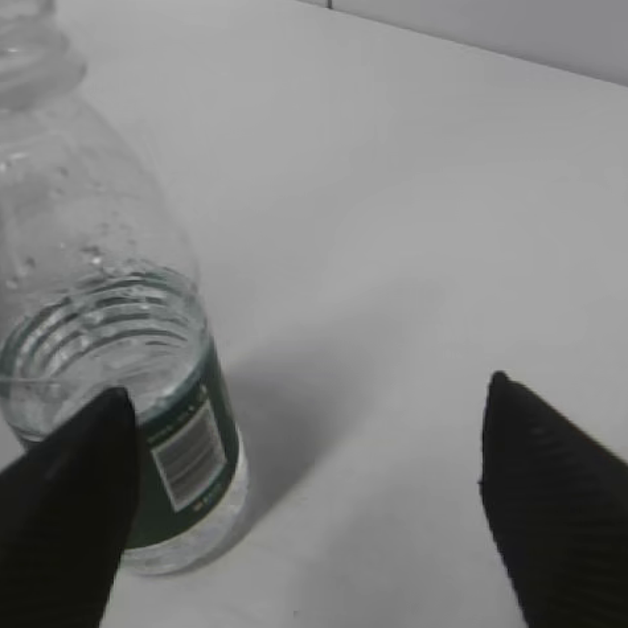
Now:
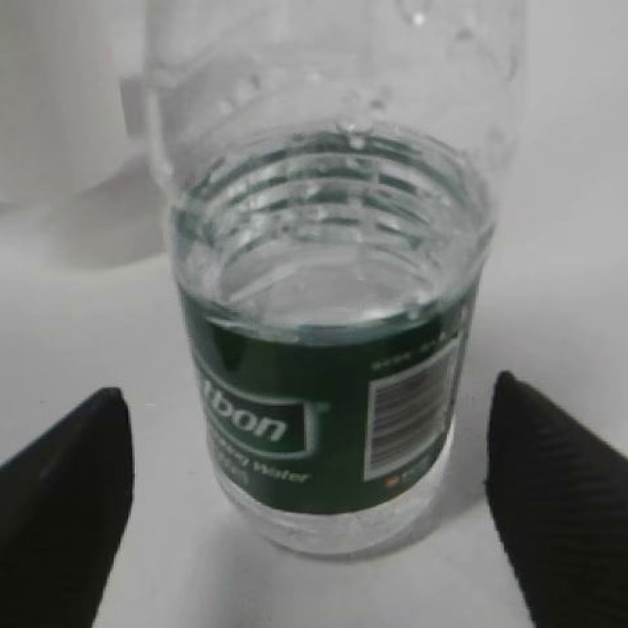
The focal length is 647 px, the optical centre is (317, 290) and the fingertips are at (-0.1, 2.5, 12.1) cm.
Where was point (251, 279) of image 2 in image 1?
[65, 398]
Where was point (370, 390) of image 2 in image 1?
[153, 455]
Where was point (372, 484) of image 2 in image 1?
[183, 512]
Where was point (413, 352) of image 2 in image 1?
[173, 424]
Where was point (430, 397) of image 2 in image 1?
[202, 444]
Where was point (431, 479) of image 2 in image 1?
[237, 491]
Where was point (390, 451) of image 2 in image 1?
[187, 488]
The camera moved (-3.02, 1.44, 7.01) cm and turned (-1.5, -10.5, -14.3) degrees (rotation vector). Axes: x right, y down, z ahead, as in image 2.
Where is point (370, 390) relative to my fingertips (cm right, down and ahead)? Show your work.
Match in image 1: (153, 455)
Lens distortion: small
With the camera's turn undone = (153, 455) rotated by (1.5, 10.5, 14.3) degrees = (242, 403)
Disparity in x = 242 − 370 = -128 px
Pixels from centre = 242 − 317 = -75 px
Depth = (focal length × move right − pixels from centre × move ahead) ÷ disparity = (647 × (-3.02) − (-75) × 7.01) ÷ (-128) = (-1953.94 − (-525.75)) ÷ (-128) = -1428.19 ÷ (-128) = 11.2 cm
Right of the camera = (x − centre x) × depth ÷ focal length = (370 − 317) × 11.2 ÷ 647 = 0.9 cm
Down from the camera = (y − centre y) × depth ÷ focal length = (390 − 290) × 11.2 ÷ 647 = 1.7 cm
Offset = (right, down, depth) − fingertips = (0.9, 1.7, 11.2) − (-0.1, 2.5, 12.1) = (1.0, -0.8, -0.9) cm
Between the fingers? maybe
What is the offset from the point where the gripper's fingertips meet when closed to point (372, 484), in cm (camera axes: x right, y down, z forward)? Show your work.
Match in image 1: (183, 512)
Lens distortion: small
With the camera's turn undone = (183, 512) rotated by (1.5, 10.5, 14.3) degrees = (256, 464)
Disparity in x = 256 − 372 = -116 px
Pixels from centre = 256 − 317 = -61 px
Depth = (focal length × move right − pixels from centre × move ahead) ÷ disparity = (647 × (-3.02) − (-61) × 7.01) ÷ (-116) = (-1953.94 − (-427.61)) ÷ (-116) = -1526.33 ÷ (-116) = 13.2 cm
Right of the camera = (x − centre x) × depth ÷ focal length = (372 − 317) × 13.2 ÷ 647 = 1.1 cm
Down from the camera = (y − centre y) × depth ÷ focal length = (484 − 290) × 13.2 ÷ 647 = 4.0 cm
Offset = (right, down, depth) − fingertips = (1.1, 4.0, 13.2) − (-0.1, 2.5, 12.1) = (1.2, 1.5, 1.1) cm
Between the fingers? maybe
